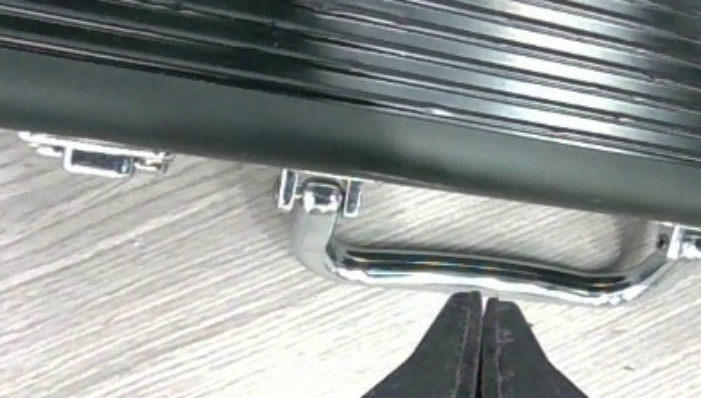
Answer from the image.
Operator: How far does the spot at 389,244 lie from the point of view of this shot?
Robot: 22 centimeters.
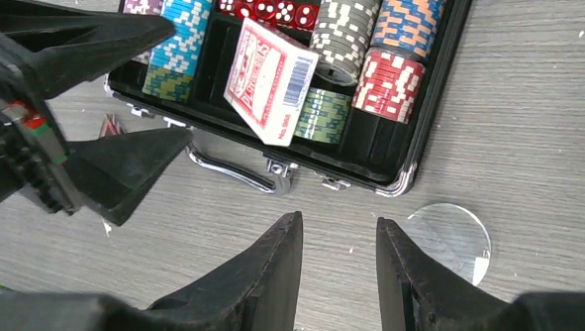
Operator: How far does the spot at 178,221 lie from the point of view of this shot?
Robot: 41 centimeters.
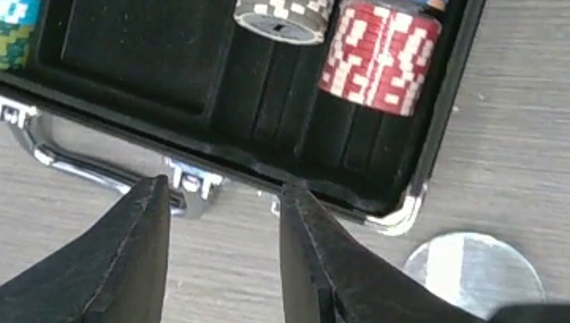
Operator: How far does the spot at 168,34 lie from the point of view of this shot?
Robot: 33 centimeters.
